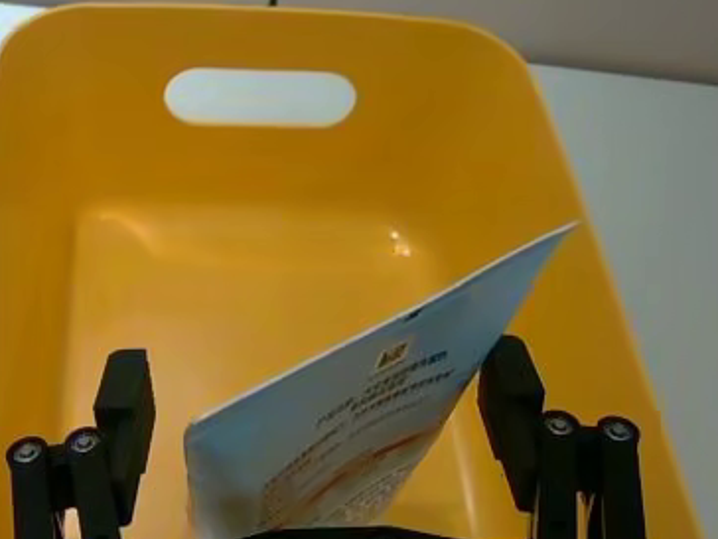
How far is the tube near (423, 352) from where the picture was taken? 0.16 m
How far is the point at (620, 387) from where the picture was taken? 0.25 m
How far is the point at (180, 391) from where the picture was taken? 0.33 m
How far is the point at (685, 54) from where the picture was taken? 0.50 m
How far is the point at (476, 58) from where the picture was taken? 0.32 m
